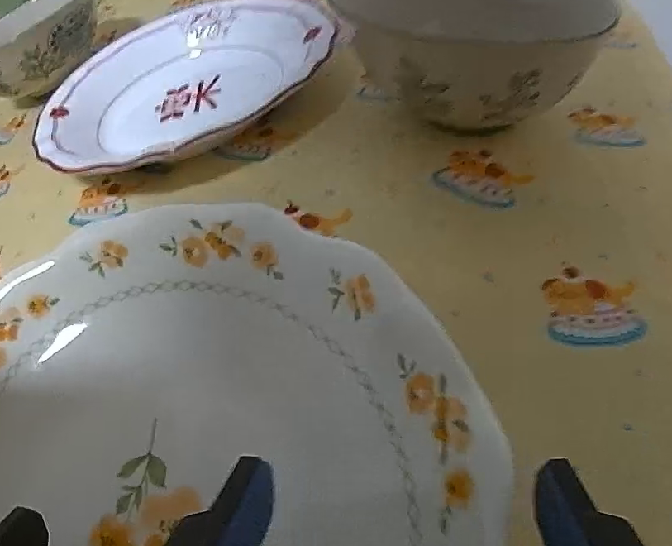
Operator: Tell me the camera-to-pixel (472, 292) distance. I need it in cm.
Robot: About 17.7 centimeters
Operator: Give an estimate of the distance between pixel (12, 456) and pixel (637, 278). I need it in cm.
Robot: About 24.3 centimeters
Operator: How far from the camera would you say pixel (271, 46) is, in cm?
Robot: About 28.9 centimeters
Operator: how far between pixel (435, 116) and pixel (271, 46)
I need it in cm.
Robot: About 13.6 centimeters
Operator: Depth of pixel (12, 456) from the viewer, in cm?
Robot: About 15.0 centimeters
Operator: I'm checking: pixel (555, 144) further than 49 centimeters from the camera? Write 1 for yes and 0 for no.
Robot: 0
